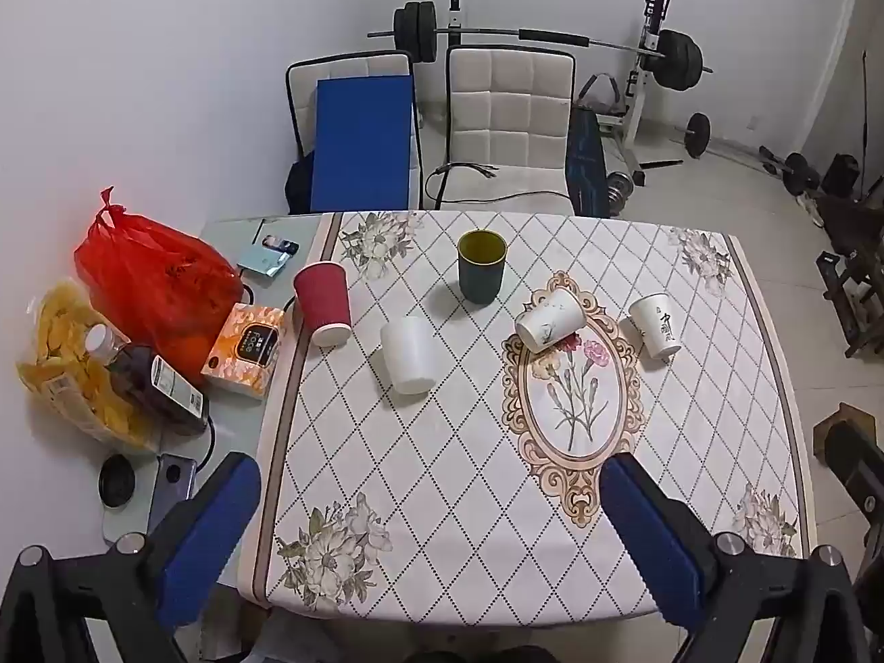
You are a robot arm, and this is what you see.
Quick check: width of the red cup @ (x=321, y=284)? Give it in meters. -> ~0.08 meters
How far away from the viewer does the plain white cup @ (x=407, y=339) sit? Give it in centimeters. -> ~57 centimeters
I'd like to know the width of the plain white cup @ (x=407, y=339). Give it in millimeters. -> ~75 millimeters
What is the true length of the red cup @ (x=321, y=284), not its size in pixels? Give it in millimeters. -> ~135 millimeters
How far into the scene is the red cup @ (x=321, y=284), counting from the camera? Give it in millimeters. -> ~624 millimeters
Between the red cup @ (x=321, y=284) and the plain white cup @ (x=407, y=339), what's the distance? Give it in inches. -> ~7 inches
